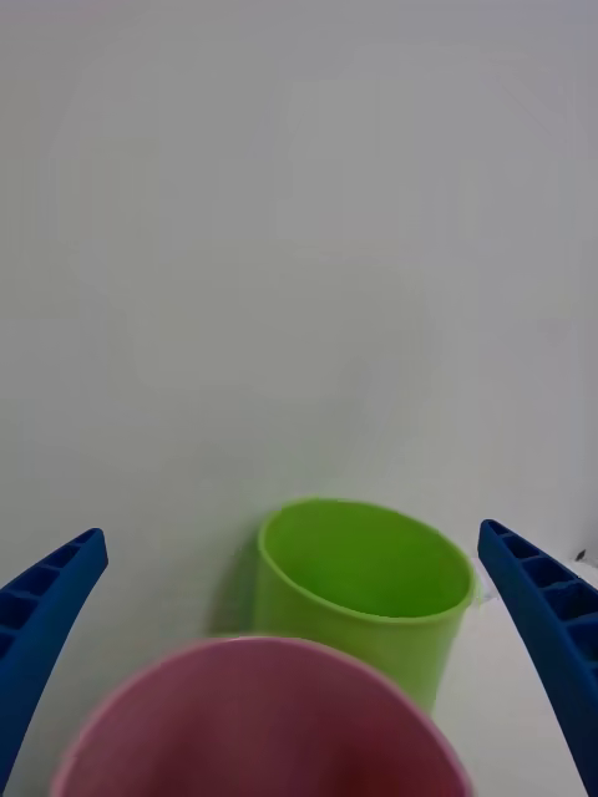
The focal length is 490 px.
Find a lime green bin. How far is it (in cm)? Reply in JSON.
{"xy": [360, 599], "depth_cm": 44.6}
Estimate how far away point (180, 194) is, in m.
0.30
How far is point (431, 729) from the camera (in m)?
0.22
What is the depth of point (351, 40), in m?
0.33
